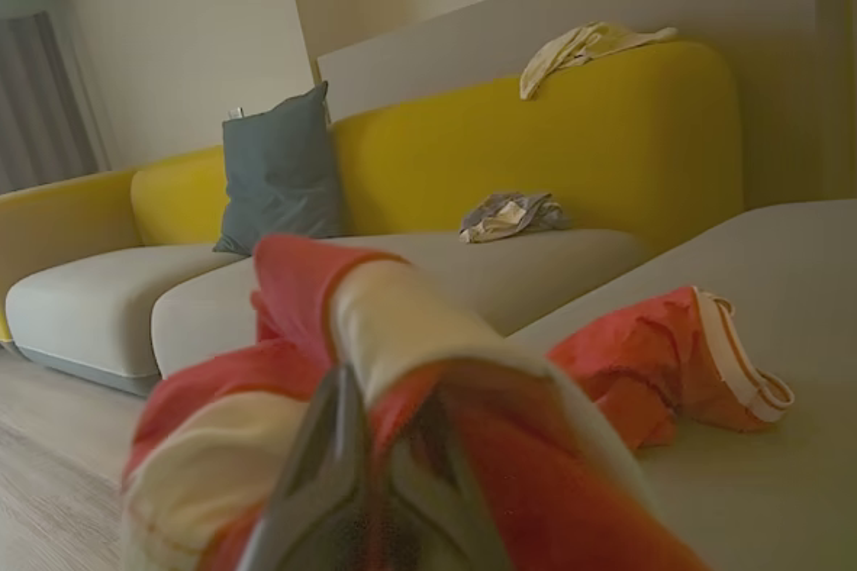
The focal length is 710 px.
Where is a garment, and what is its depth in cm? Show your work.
Location: (512, 215)
Edge pixels: (462, 222), (559, 206)
Span in the image = √((559 - 462)² + (222 - 206)²) = 98 px
True span ≈ 18.7 cm
Depth = focal length × true span / span in the image = 710 × 18.7 / 98 = 135.5 cm
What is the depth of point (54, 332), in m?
2.20
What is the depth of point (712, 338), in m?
0.52
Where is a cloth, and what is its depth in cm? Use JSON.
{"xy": [583, 44], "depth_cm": 145.4}
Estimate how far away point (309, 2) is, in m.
2.24
